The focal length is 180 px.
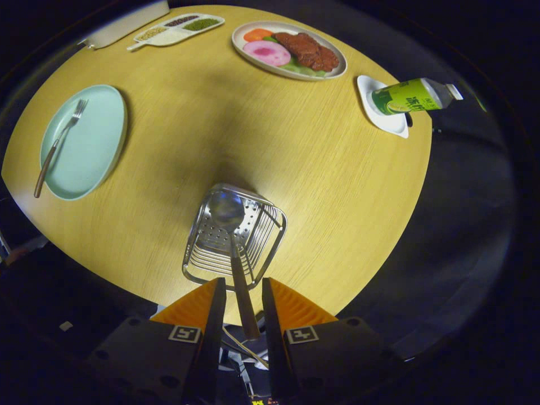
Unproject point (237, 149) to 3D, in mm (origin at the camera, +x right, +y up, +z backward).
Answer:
(-41, 80, -230)

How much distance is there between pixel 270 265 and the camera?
0.899 ft

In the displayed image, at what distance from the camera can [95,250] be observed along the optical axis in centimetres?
19.8

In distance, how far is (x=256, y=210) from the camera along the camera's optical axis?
0.789ft

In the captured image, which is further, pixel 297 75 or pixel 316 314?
pixel 297 75

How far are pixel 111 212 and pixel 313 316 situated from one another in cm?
29.1

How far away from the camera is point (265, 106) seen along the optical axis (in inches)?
8.79

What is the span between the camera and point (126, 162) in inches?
7.71

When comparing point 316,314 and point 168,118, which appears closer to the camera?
point 316,314

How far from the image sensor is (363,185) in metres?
0.28

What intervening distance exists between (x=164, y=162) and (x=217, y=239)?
0.459ft

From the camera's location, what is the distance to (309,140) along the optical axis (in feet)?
0.80

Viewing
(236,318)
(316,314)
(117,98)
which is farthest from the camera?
(236,318)

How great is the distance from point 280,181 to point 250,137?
3.12 inches

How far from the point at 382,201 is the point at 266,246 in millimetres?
225

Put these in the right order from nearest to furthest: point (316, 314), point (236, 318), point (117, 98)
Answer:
point (316, 314)
point (117, 98)
point (236, 318)

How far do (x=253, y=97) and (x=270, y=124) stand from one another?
0.174 feet

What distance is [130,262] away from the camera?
21.6 centimetres

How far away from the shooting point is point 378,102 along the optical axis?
0.23 metres

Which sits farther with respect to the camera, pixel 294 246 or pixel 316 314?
pixel 294 246

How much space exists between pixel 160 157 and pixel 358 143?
0.30 meters

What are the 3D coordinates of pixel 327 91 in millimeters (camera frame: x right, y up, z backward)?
(98, 201, -233)

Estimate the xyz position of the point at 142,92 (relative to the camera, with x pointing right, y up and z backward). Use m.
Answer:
(-0.184, 0.197, -0.177)
